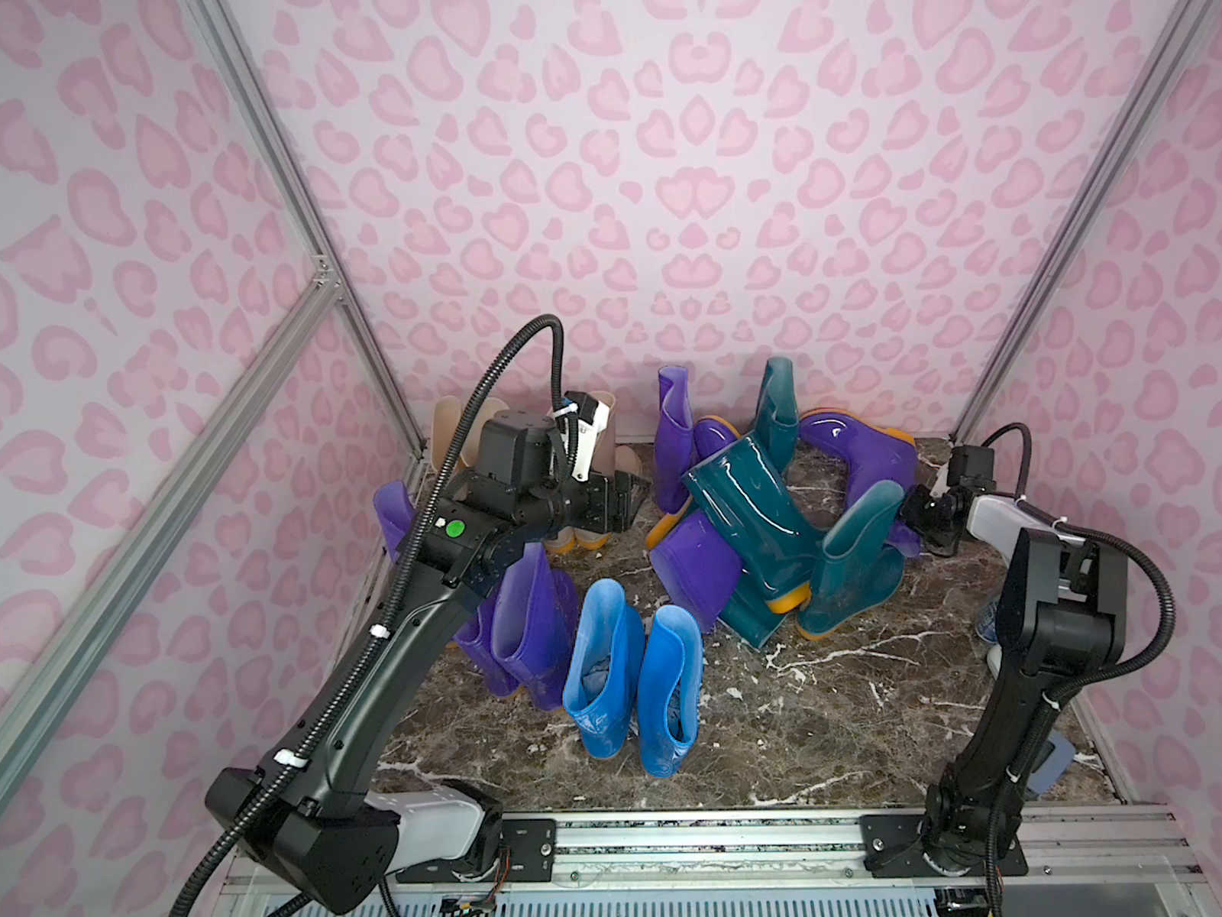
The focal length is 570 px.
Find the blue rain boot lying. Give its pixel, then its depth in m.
(674, 652), 0.658 m
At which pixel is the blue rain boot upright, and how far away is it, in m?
(604, 622), 0.768 m
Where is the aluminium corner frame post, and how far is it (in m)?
(92, 623), 0.534 m
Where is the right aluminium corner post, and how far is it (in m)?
(1151, 80), 0.747 m
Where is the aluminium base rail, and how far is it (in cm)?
(1147, 845), 76.7 cm
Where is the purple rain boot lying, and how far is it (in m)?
(681, 444), 0.907 m
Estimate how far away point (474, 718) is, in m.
0.864
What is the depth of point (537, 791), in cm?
80.0
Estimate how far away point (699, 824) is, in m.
0.783
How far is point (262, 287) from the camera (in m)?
0.815
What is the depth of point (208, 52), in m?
0.710
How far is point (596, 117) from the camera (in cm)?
81.6
